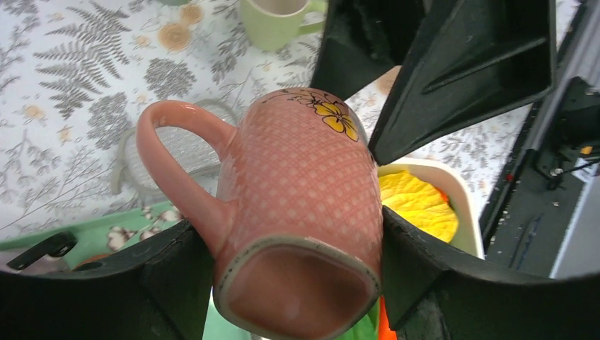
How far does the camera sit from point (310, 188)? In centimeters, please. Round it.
Approximately 10 centimeters
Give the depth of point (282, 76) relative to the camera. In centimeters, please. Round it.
Approximately 43 centimeters
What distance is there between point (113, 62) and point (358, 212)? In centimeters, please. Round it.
Approximately 42 centimeters
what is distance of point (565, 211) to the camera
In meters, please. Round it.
Approximately 0.50 meters
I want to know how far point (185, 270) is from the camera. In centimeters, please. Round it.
Approximately 10 centimeters
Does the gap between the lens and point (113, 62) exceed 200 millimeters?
Yes
